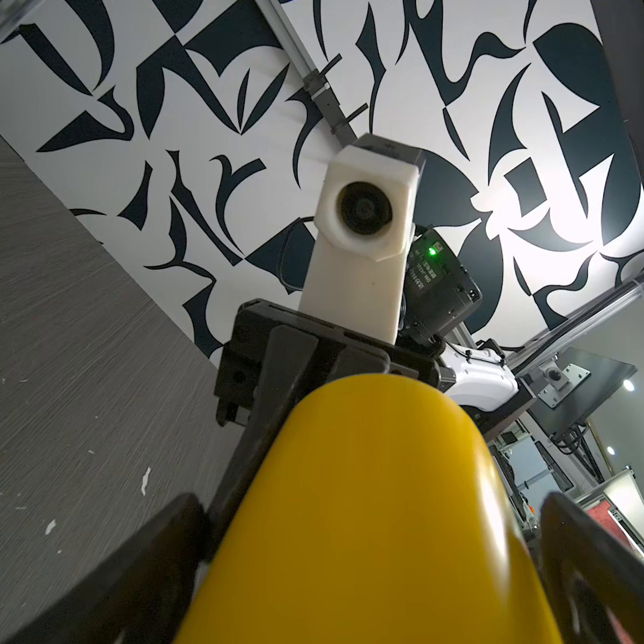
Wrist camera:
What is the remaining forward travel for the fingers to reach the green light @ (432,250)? approximately 6.3in
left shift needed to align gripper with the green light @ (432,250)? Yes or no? no
